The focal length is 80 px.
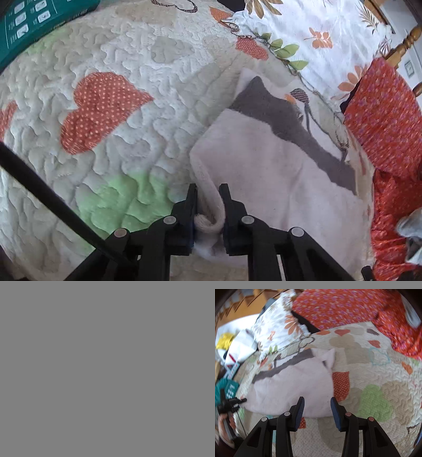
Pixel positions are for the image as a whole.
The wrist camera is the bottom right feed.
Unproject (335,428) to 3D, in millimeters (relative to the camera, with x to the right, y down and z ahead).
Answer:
(36, 100, 132)

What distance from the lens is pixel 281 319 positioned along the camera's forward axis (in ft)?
1.167

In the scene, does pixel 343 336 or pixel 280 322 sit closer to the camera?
pixel 343 336

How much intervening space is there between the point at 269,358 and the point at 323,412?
50.1 cm

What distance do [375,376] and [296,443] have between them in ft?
0.845

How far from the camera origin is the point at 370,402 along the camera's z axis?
0.457ft

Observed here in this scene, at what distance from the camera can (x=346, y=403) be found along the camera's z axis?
159 mm

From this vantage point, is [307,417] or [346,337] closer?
[307,417]

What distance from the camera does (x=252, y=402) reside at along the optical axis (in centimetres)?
25.7

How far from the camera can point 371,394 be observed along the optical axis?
5.86 inches

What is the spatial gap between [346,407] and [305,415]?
0.089m

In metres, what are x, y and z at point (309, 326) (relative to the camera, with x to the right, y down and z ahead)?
(-0.055, -0.350, 0.454)

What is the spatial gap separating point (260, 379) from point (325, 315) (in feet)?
1.719

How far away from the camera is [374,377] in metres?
0.173

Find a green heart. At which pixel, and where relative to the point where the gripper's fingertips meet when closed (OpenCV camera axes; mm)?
[373,402], offset (123, 18, 6)

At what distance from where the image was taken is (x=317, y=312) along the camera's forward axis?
15.02 inches

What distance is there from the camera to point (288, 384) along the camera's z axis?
224mm

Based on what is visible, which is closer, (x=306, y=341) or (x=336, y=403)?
(x=336, y=403)
